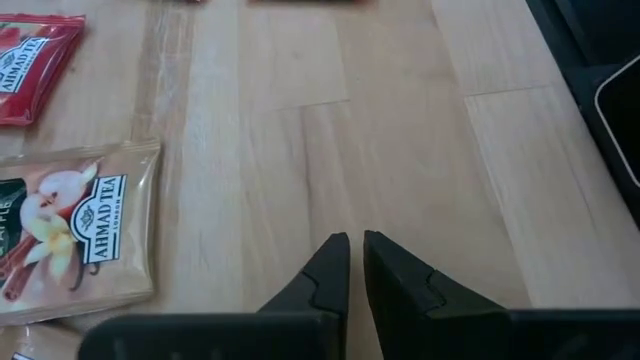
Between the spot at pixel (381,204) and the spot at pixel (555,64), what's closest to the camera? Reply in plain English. Of the spot at pixel (381,204) and the spot at pixel (555,64), the lower depth value goes to the spot at pixel (381,204).
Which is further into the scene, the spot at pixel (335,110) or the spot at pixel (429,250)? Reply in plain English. Looking at the spot at pixel (335,110) and the spot at pixel (429,250), the one further back is the spot at pixel (335,110).
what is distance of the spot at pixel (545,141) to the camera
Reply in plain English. The z-distance from the camera to the spot at pixel (545,141) is 12.5 centimetres.
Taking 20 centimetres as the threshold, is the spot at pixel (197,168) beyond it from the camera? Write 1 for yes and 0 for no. 0
